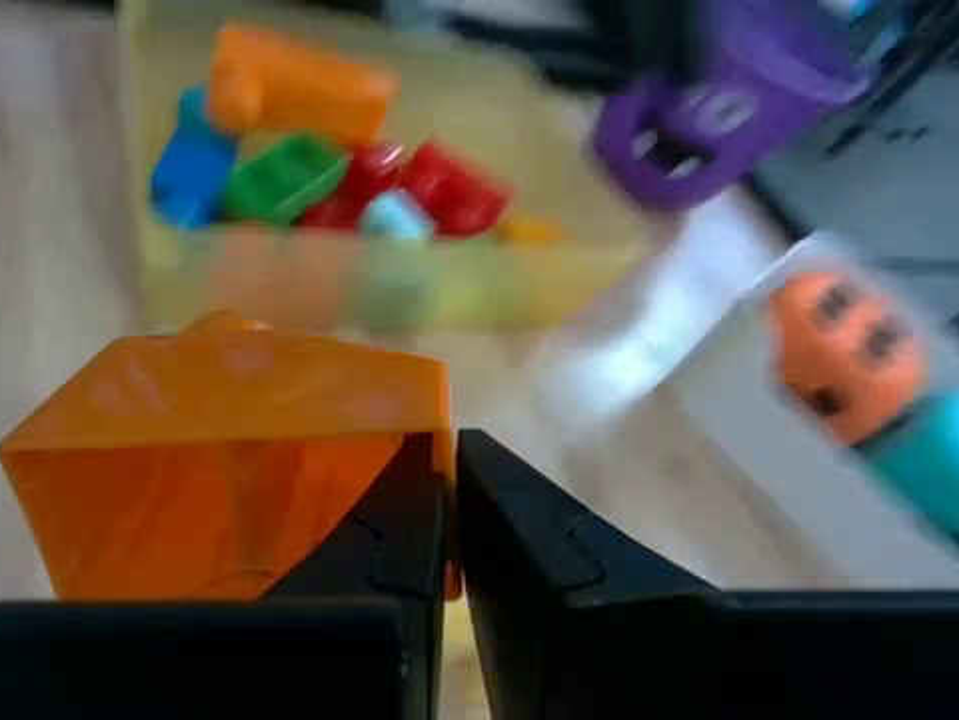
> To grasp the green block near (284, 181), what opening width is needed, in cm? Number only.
3.5
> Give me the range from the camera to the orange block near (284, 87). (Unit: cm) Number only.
32.7
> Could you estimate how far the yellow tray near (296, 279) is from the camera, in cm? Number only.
28.8
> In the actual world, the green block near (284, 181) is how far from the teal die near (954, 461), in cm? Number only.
34.6
